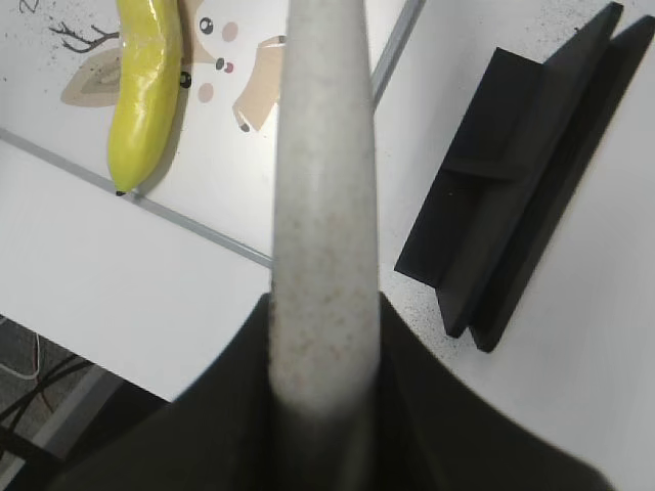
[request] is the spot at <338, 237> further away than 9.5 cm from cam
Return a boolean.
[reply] False
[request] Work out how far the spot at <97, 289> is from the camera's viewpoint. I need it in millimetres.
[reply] About 377 mm
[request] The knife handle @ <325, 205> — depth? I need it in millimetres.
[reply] About 75 mm
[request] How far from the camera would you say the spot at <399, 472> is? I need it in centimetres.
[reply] About 7.0 cm
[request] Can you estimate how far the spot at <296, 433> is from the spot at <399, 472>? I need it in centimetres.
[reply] About 1.6 cm
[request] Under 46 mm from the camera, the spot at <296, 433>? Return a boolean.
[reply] False
